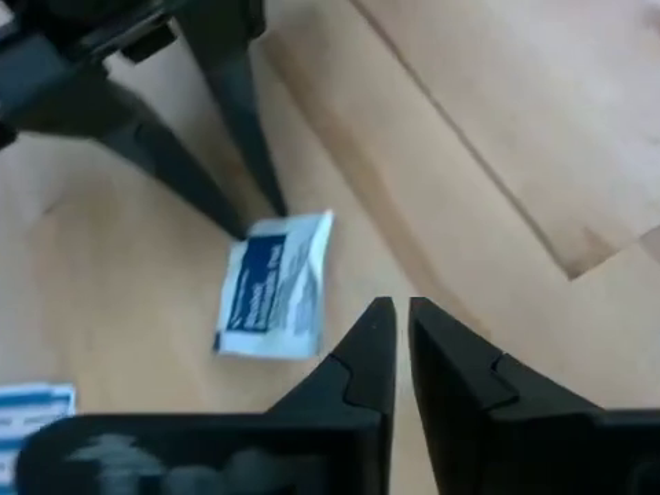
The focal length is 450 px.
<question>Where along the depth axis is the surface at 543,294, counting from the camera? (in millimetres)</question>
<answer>139mm, roughly.</answer>
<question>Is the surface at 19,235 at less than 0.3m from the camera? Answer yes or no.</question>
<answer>Yes.</answer>
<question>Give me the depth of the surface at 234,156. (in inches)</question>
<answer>That's 7.4in.</answer>
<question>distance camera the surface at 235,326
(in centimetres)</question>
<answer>16.6cm.</answer>
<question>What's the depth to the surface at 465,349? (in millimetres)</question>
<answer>77mm or so.</answer>
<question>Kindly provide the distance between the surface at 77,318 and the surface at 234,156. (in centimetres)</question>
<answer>I'd say 9.1cm.</answer>
